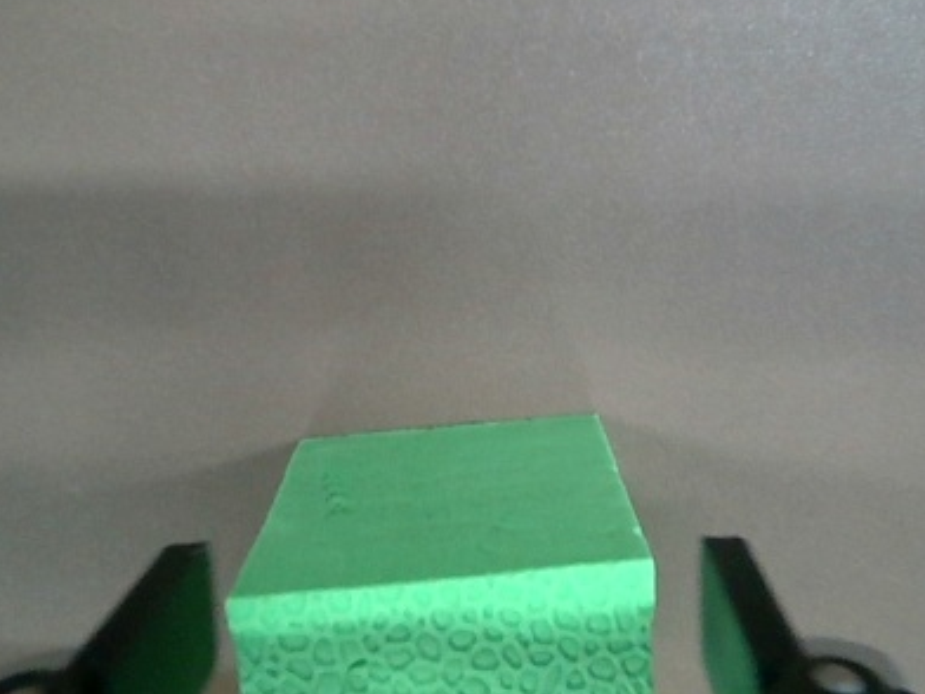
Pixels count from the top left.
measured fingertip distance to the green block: 1.8 inches
